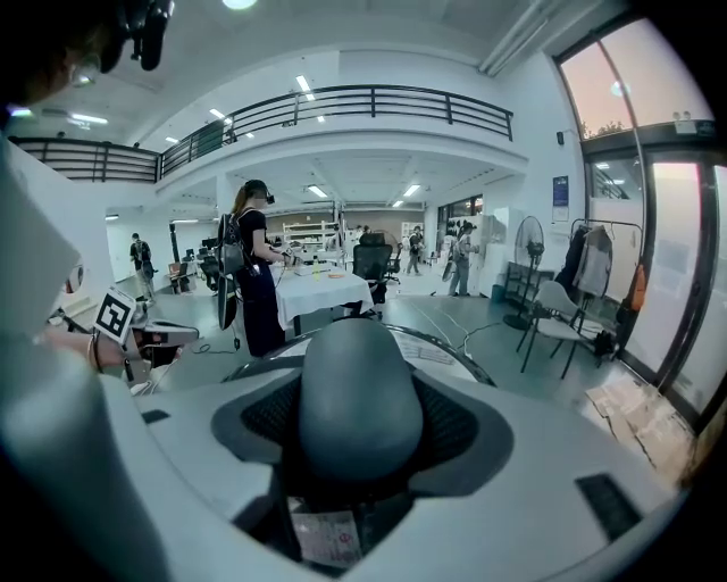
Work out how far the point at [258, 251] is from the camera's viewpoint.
The camera is 45.5in from the point at [258, 251].
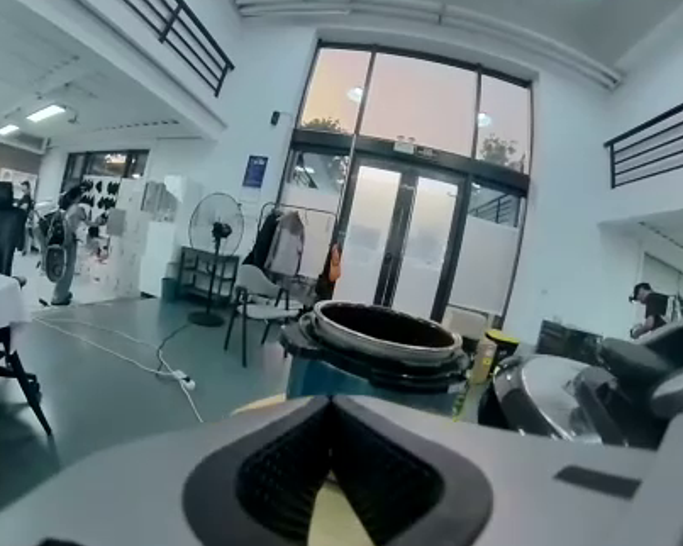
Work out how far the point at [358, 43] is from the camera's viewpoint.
The camera is 133.1in from the point at [358, 43].
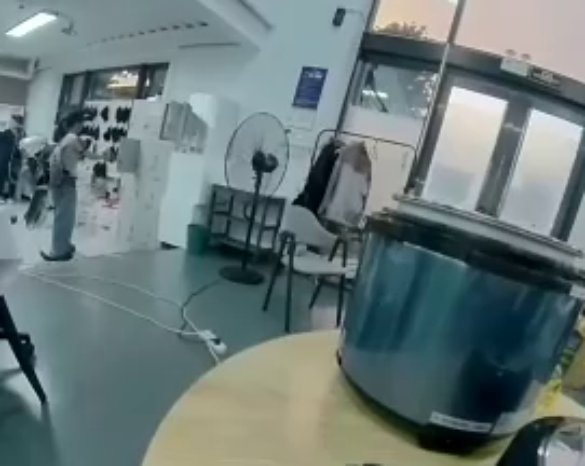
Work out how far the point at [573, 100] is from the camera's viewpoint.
The camera is 99.6in from the point at [573, 100].
